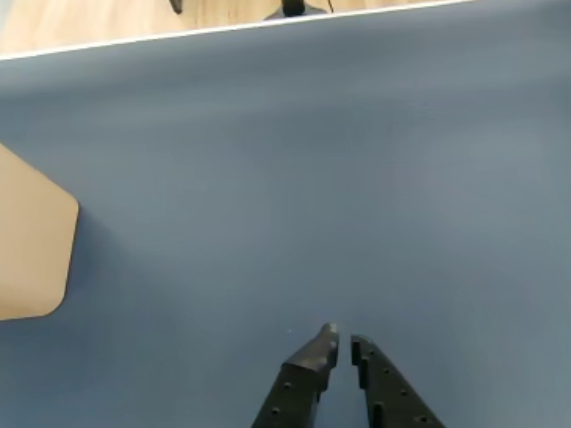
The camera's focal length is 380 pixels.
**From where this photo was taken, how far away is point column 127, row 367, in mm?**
approximately 194 millimetres

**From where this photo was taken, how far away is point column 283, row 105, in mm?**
approximately 249 millimetres

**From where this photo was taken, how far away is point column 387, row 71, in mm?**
approximately 248 millimetres

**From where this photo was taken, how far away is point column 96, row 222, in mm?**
approximately 234 millimetres

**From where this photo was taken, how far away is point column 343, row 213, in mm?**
approximately 212 millimetres

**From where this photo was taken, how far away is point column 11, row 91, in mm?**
approximately 286 millimetres

